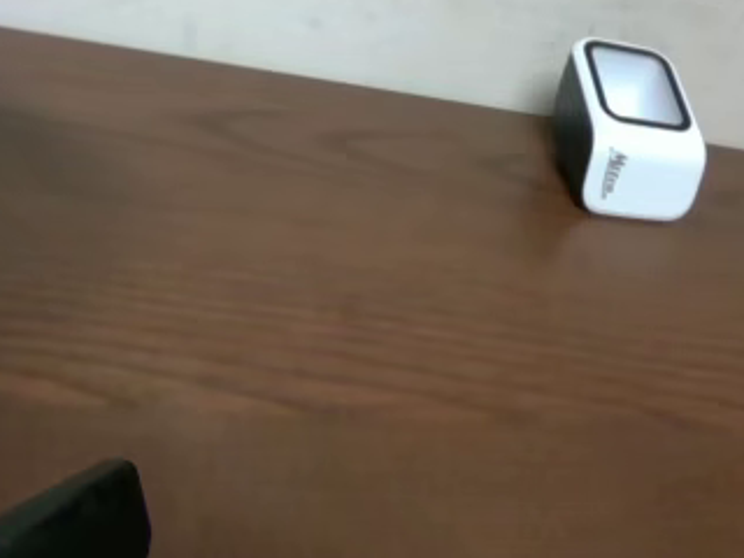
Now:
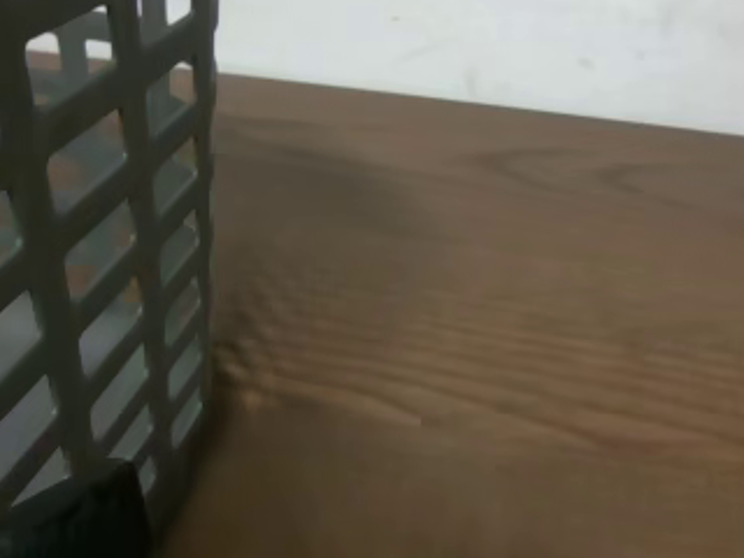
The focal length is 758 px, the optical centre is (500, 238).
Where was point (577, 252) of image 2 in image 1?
[297, 217]
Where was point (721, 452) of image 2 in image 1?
[430, 410]
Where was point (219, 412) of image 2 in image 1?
out of view
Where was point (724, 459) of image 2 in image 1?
[432, 417]
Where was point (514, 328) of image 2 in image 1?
[222, 298]
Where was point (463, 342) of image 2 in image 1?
[163, 315]
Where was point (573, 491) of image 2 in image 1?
[276, 462]
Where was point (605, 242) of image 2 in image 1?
[327, 208]
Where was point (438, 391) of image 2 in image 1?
[129, 369]
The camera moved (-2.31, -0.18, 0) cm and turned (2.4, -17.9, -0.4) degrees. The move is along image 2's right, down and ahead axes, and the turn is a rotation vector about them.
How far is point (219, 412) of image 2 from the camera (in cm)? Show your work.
Same point in image 1: out of view, so can't triangulate
Estimated depth: about 31.3 cm
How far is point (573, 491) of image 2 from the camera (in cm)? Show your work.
Same point in image 1: (276, 462)
Lens distortion: small
Corrected for the turn = (276, 462) rotated by (-2.4, 17.9, 0.4) degrees = (516, 486)
Parallax in x = 516 - 573 = -57 px
Pixels from centre = 516 - 500 = 16 px
Depth = (focal length * move right - pixels from centre * move ahead) / parallax = (758 * (-2.31) - 16 * 0) / (-57) = (-1750.98 - 0) / (-57) = -1750.98 / (-57) = 30.7 cm
